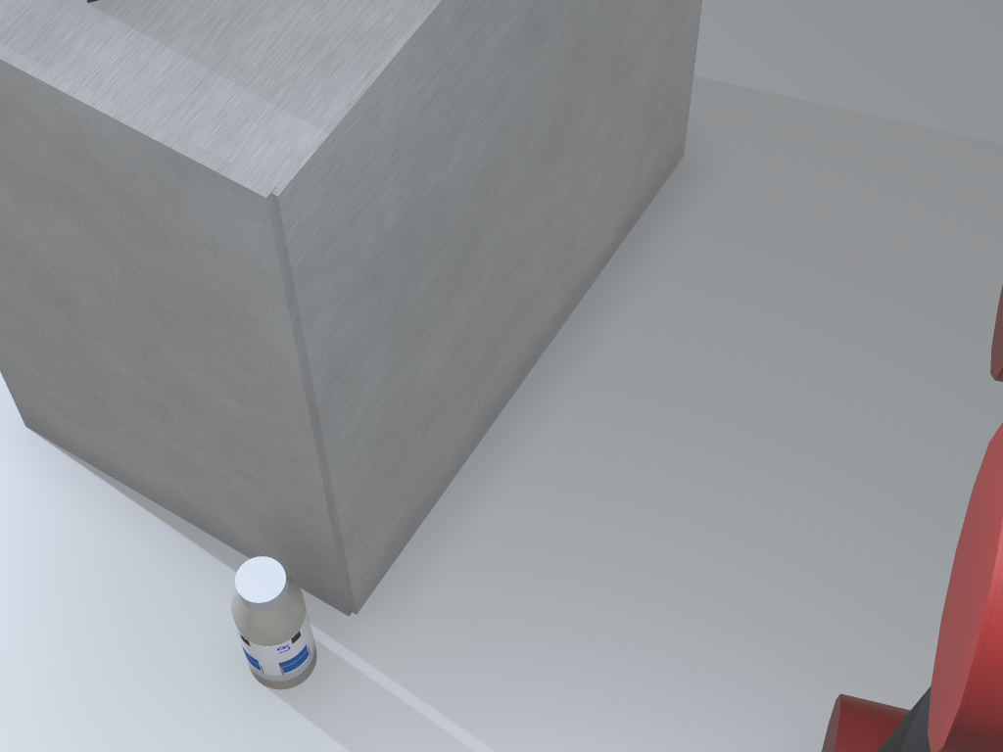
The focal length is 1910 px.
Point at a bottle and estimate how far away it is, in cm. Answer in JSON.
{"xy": [272, 624], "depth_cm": 113.7}
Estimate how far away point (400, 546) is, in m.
1.256
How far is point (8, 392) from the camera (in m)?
1.329
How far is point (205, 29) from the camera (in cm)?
89.2
